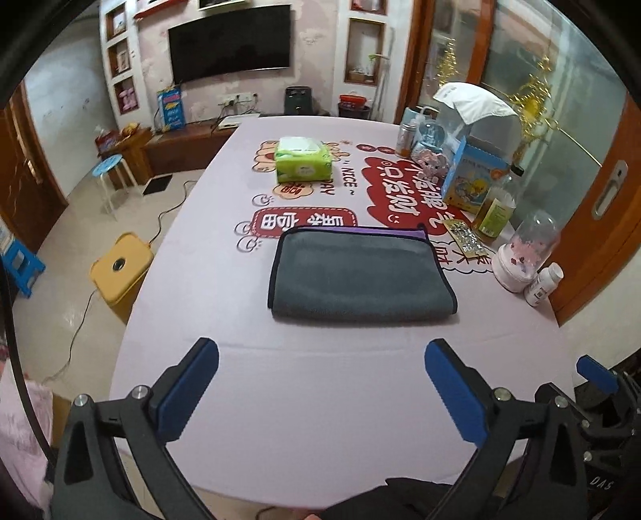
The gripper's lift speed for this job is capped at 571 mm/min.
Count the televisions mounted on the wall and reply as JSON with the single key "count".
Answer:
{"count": 1}
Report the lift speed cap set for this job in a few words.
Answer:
571 mm/min
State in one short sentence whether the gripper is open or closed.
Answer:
The gripper is open.
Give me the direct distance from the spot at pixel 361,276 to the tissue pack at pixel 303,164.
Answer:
about 30.9 cm
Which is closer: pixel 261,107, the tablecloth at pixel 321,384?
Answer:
the tablecloth at pixel 321,384
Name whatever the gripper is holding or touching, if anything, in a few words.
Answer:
Nothing at all
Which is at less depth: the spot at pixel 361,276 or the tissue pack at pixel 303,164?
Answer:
the spot at pixel 361,276
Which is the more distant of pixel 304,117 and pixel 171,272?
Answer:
pixel 304,117
